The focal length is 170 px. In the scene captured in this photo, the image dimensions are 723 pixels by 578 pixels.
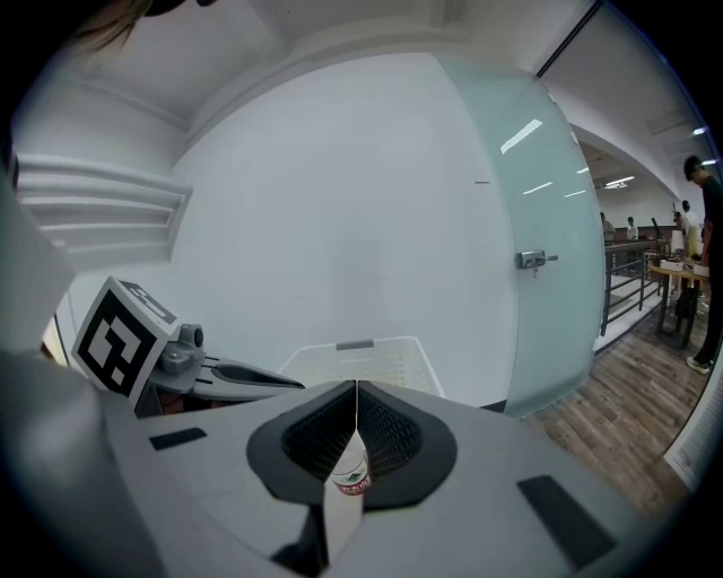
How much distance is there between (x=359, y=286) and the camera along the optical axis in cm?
81.7

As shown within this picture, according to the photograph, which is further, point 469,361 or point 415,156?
point 469,361

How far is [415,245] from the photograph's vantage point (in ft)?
2.441

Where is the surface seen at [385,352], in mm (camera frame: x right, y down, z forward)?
(55, 116, 336)

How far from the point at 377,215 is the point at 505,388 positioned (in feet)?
4.156

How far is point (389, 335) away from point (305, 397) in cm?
79.9

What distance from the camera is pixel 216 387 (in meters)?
0.096

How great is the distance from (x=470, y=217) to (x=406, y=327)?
619 millimetres

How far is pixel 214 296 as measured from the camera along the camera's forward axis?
38.48 inches

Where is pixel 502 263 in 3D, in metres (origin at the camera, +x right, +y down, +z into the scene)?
(0.705, -0.160, 0.690)

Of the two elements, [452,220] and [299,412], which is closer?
[299,412]

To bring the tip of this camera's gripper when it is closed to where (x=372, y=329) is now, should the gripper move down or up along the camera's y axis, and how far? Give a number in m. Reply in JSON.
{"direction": "down", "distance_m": 0.114}

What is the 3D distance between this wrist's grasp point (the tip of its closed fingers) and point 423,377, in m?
0.199

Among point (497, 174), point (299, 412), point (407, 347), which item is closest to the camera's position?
point (299, 412)

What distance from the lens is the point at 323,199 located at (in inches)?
29.87

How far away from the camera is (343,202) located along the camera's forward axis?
75.0 centimetres

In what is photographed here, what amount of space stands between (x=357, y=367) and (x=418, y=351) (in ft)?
0.450

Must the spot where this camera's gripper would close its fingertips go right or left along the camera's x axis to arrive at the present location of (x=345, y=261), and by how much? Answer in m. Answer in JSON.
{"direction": "left", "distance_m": 0.058}

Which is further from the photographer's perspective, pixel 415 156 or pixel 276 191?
pixel 276 191

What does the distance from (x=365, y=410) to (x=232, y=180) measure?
52.20 inches

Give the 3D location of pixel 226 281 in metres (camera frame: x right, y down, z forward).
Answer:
(-0.845, -0.093, 0.935)

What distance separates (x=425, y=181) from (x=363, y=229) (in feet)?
1.231

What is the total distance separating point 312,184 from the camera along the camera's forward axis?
751 millimetres

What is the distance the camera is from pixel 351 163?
705 millimetres

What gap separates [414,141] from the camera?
63.9 centimetres

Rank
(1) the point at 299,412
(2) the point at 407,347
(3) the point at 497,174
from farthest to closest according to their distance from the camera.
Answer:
(3) the point at 497,174 → (2) the point at 407,347 → (1) the point at 299,412

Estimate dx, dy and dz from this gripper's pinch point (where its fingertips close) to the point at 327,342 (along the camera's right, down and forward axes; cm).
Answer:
(-16.4, 19.9, 79.1)
